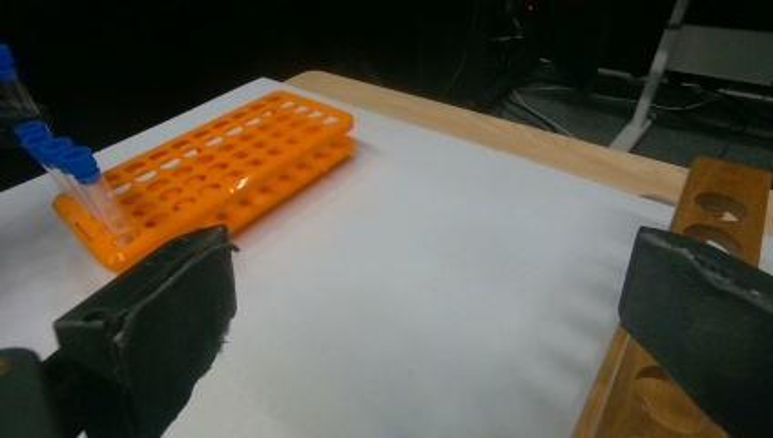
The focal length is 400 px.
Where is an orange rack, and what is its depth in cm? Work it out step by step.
Pixel: (236, 165)
Endpoints: (82, 243), (351, 116)
Size in pixels = √((351 − 82)² + (243 − 116)²) = 297 px
Actual size ≈ 24.3 cm
Depth = focal length × actual size ÷ size in pixels = 400 × 24.3 ÷ 297 = 32.7 cm
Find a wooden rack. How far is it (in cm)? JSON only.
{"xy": [719, 207], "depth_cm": 21.0}
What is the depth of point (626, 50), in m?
1.738
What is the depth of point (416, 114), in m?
0.523
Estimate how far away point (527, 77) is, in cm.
196.6
